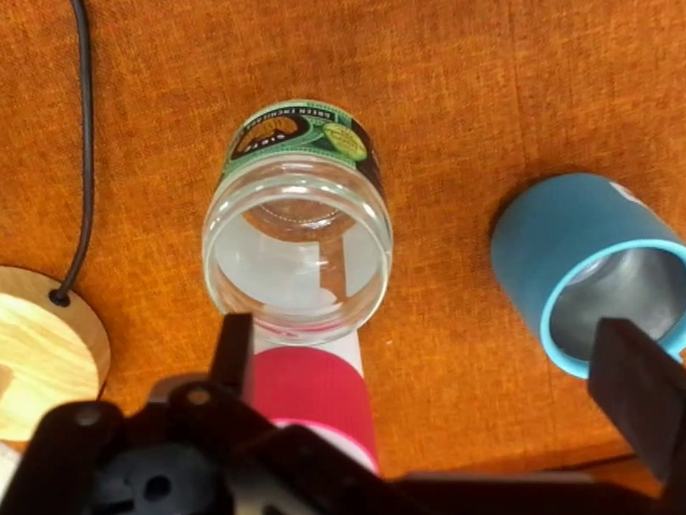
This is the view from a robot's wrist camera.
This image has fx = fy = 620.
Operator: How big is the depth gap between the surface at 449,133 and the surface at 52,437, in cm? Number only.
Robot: 25.5
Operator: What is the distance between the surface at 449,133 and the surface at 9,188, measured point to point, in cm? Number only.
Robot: 25.2
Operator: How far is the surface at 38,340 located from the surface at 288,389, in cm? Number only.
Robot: 17.0
